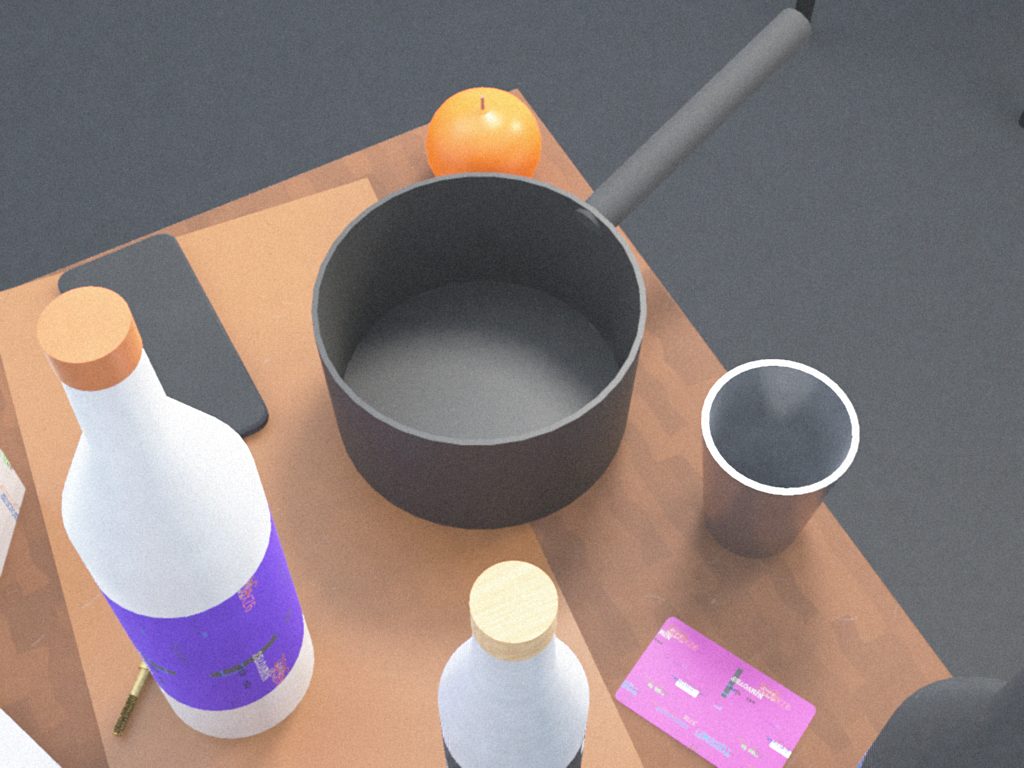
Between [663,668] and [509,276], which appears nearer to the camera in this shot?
[663,668]

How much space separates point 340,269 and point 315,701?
224mm

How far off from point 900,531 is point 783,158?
622 mm

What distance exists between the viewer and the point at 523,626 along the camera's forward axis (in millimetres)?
471

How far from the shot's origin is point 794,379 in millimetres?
697

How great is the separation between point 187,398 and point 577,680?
0.333 meters

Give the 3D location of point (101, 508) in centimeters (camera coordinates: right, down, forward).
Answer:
(-15.0, 4.6, 51.3)

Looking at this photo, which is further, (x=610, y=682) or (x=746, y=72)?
(x=746, y=72)

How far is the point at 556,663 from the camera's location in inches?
20.49

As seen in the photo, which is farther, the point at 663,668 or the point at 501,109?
the point at 501,109

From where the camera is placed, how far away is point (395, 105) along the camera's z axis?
2144 millimetres

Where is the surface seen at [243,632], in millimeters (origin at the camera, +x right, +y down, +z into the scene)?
(-114, 105, 594)

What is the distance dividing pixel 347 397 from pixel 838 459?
242 mm

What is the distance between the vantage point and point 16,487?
2.450ft

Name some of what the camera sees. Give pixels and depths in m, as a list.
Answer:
- bottle (175, 529): 0.519 m
- cup (774, 449): 0.742 m

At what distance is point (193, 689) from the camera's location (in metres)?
0.629

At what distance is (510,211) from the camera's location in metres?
0.776

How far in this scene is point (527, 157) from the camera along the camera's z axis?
0.830 m
